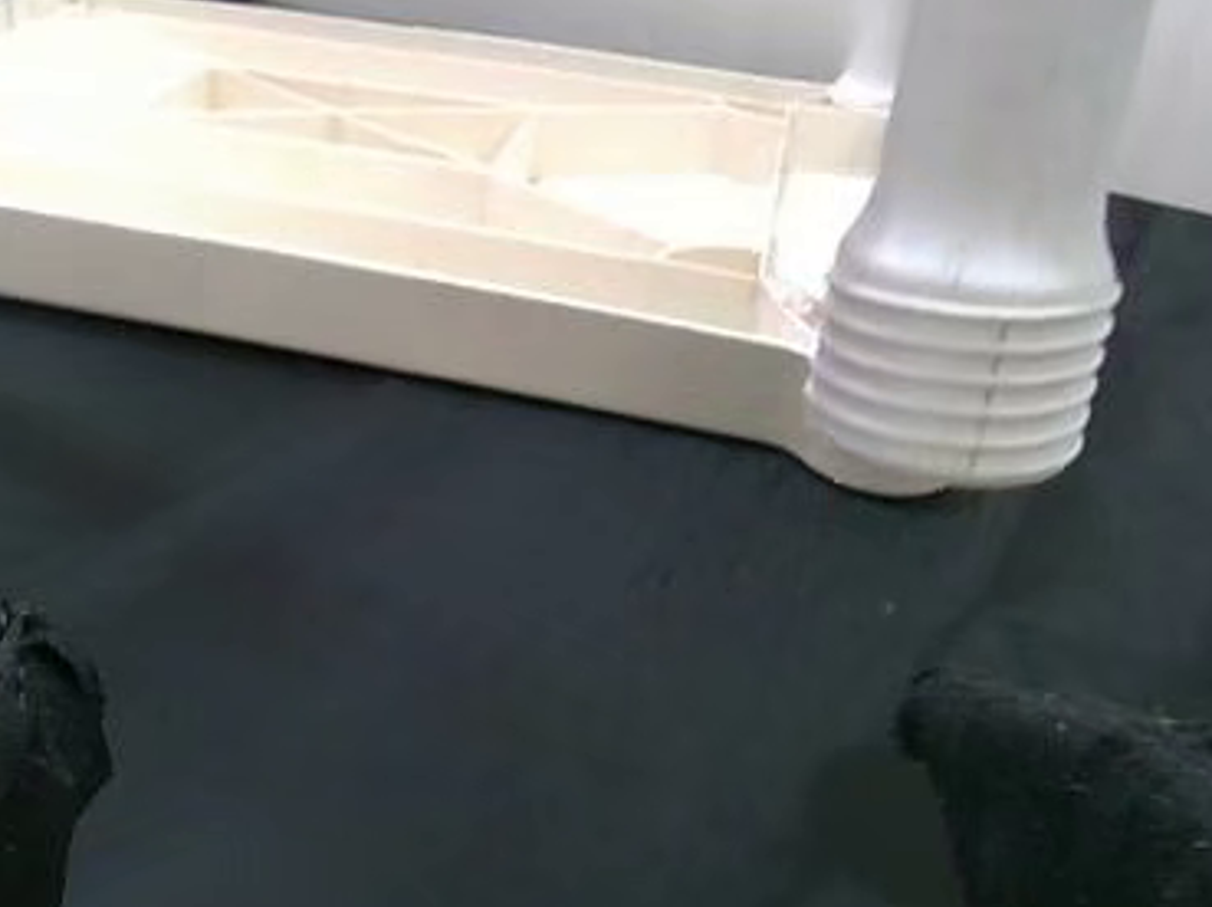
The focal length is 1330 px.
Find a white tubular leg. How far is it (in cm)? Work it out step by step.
Position in the image: (973, 287)
Opposite edges: (900, 76), (1118, 124)
Apparent span = sqrt((1118 - 900)**2 + (124 - 76)**2) = 223 px
True span ~ 5.1 cm
Distance from the camera = focal length * true span / apparent span = 1330 * 5.1 / 223 = 30.4 cm
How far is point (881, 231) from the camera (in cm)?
34.7
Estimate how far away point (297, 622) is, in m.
0.326
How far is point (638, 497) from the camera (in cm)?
38.5
